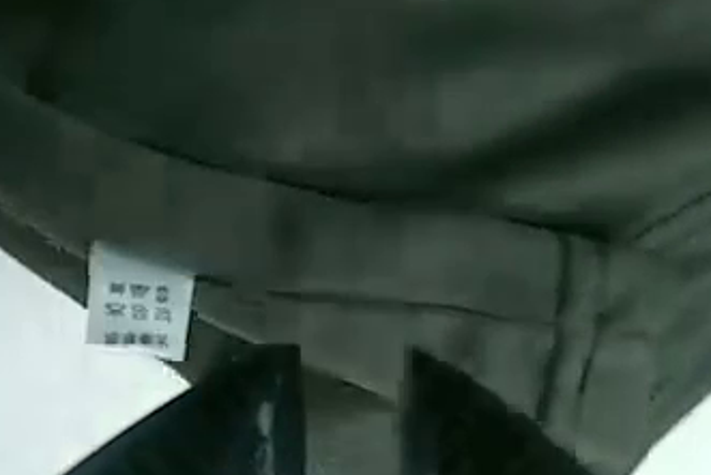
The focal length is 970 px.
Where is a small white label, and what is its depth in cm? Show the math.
Pixel: (138, 301)
Edges: (89, 292), (190, 314)
Apparent size = sqrt((190 - 89)^2 + (314 - 292)^2) = 103 px
Actual size ≈ 1.6 cm
Distance = focal length * actual size / apparent size = 970 * 1.6 / 103 = 15.1 cm
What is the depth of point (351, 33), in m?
0.152
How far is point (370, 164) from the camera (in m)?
0.154
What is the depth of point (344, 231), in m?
0.152
